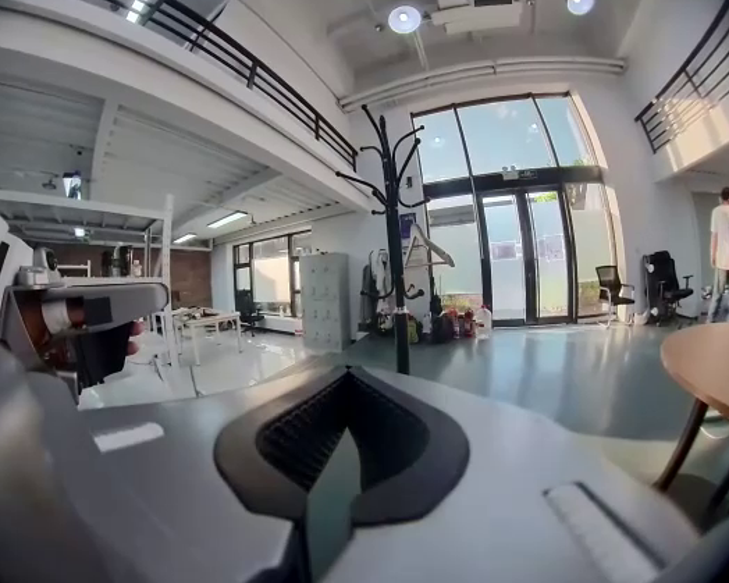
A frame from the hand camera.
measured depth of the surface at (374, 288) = 362 centimetres.
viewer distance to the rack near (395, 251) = 73 centimetres.
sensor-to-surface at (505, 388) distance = 175 centimetres.
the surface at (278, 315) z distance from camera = 493 centimetres.
